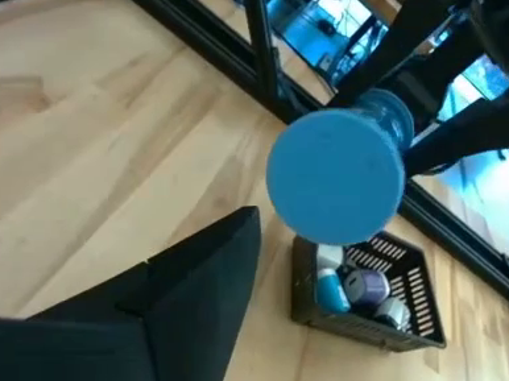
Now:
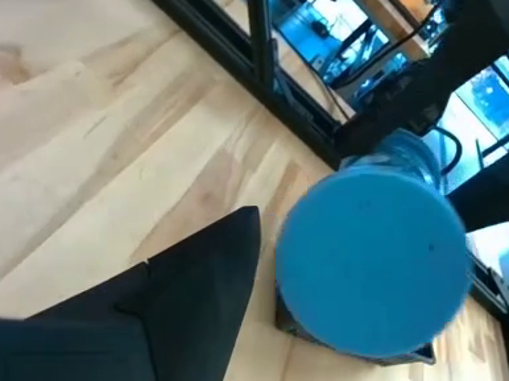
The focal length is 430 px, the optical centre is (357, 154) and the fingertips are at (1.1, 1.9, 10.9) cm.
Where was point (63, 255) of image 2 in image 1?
[93, 264]
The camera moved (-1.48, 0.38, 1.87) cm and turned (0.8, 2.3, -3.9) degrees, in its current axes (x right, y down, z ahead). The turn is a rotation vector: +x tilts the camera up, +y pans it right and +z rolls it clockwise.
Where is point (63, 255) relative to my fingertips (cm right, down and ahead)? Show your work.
Match in image 1: (93, 264)
Lens distortion: small
With the camera's turn undone = (93, 264) rotated by (-0.8, -2.3, 3.9) degrees = (60, 254)
Parallax in x = 60 - 63 = -3 px, too small to triangulate
Depth by eye: about 25.6 cm
Right of the camera: about -17.7 cm
Down from the camera: about 6.1 cm
Offset = (right, down, depth) - fingertips = (-17.7, 6.1, 25.6) - (1.1, 1.9, 10.9) = (-18.8, 4.2, 14.7) cm
If I closed now, would that point be between the fingertips? no
